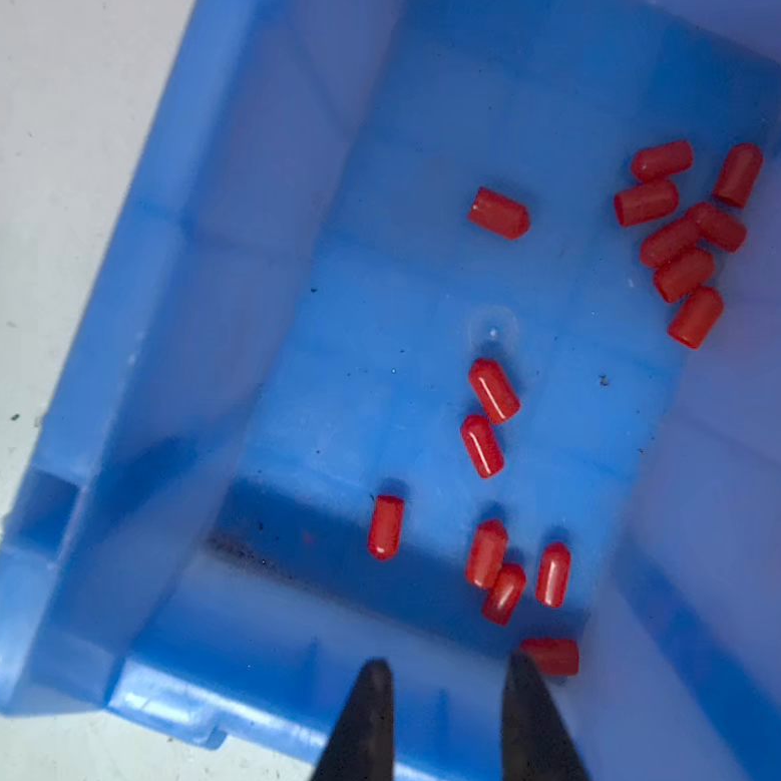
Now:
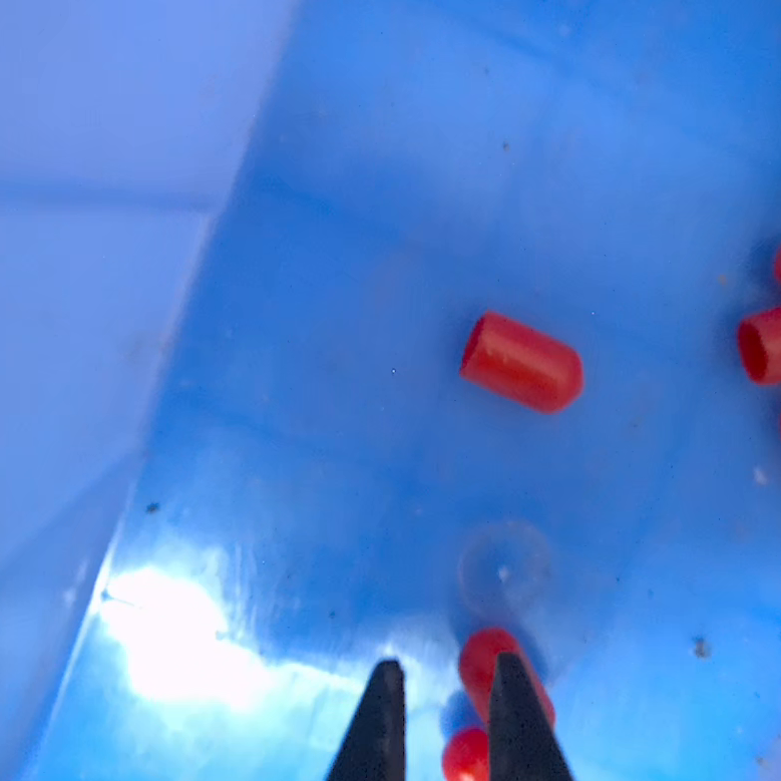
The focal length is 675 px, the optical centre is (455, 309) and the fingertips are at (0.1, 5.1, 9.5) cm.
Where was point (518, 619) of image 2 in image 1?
[501, 357]
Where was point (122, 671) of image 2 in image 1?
[295, 377]
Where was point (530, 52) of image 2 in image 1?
[502, 63]
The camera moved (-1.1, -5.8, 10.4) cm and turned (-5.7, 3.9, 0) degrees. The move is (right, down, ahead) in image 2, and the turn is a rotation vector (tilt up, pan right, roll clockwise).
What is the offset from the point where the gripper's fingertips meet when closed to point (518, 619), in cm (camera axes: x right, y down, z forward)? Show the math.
Match in image 1: (501, 357)
Lens distortion: small
With the camera's turn undone = (501, 357) rotated by (5.7, -3.9, 0) degrees = (455, 290)
Parallax in y = 290 - 619 = -329 px
Pixels from centre = 290 - 309 = -19 px
Depth = (focal length * move down - pixels from centre * move ahead) / parallax = (675 * (-5.8) - (-19) * 10.4) / (-329) = (-3915 - (-197.6)) / (-329) = -3717.4 / (-329) = 11.3 cm
Right of the camera ~ 1.1 cm
Down from the camera ~ 4.8 cm
From the fingertips = (right, down, depth) - fingertips = (1.1, 4.8, 11.3) - (0.1, 5.1, 9.5) = (1.0, -0.3, 1.8) cm
Between the fingers? no
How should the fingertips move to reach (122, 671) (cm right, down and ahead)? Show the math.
Match in image 1: (295, 377)
Lens distortion: small
With the camera's turn undone = (295, 377) rotated by (5.7, -3.9, 0) degrees = (247, 310)
Parallax in y = 310 - 671 = -361 px
Pixels from centre = 310 - 309 = 1 px
Depth = (focal length * move down - pixels from centre * move ahead) / parallax = (675 * (-5.8) - 1 * 10.4) / (-361) = (-3915 - 10.4) / (-361) = -3925.4 / (-361) = 10.9 cm
Right of the camera ~ -5.4 cm
Down from the camera ~ 5.5 cm
From the fingertips = (right, down, depth) - fingertips = (-5.4, 5.5, 10.9) - (0.1, 5.1, 9.5) = (-5.5, 0.4, 1.4) cm
Between the fingers? no
